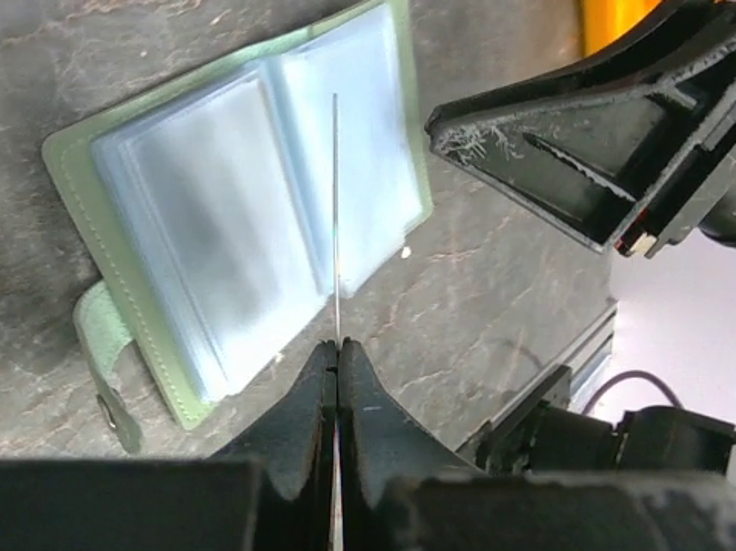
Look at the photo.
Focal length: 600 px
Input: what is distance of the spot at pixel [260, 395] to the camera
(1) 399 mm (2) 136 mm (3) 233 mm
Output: 3
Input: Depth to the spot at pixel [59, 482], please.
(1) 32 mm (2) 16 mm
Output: 1
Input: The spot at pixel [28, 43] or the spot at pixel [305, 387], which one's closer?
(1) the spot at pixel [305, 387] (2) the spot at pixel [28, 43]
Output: 1
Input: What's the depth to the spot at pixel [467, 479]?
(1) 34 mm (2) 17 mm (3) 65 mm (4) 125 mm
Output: 1
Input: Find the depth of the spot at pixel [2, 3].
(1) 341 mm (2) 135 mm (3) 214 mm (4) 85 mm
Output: 2
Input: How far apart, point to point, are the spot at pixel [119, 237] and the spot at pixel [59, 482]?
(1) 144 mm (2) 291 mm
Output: 1
